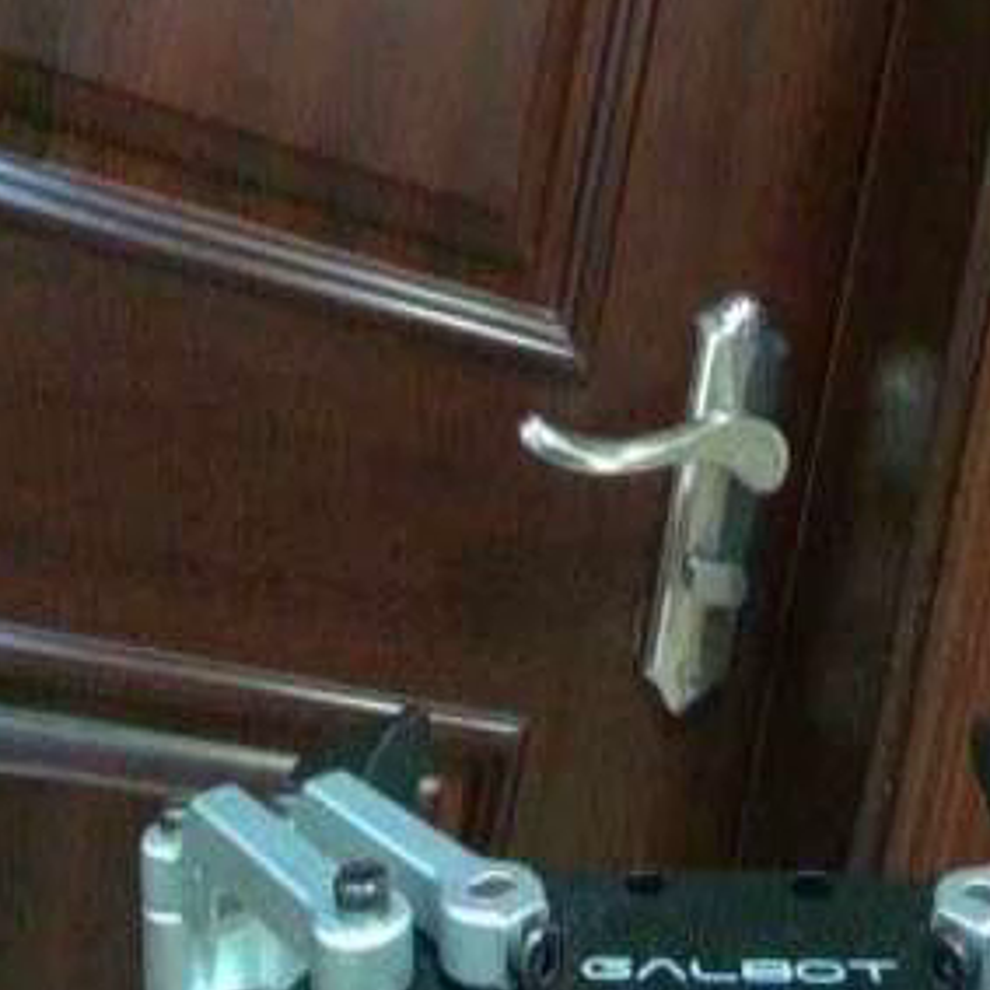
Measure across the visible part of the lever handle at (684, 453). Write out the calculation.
True size ~ 11.5 cm
Opposite edges: (533, 453), (788, 453)
Size in pixels = 788 - 533 = 255 px
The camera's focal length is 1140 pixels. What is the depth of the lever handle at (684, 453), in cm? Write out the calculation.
Distance = focal length * true size / size in pixels = 1140 * 11.5 / 255 = 51.4 cm
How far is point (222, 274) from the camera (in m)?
0.493
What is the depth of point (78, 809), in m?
0.496
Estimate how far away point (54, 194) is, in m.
0.473
